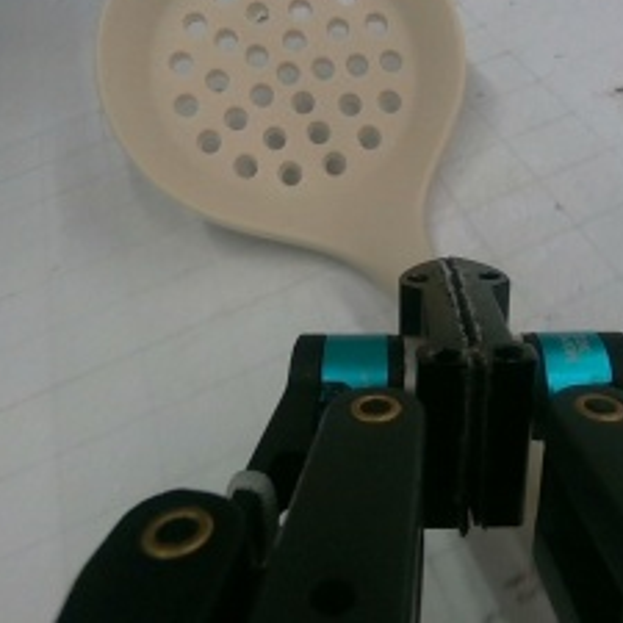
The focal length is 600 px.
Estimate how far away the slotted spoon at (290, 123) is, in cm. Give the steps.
Actual size ≈ 9.2 cm
Edges: (112, 123), (452, 123)
Size in the image = 452 - 112 = 340 px
Depth = focal length * actual size / size in the image = 600 * 9.2 / 340 = 16.2 cm
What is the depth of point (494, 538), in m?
0.110
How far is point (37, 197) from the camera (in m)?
0.200
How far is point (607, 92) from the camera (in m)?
0.181
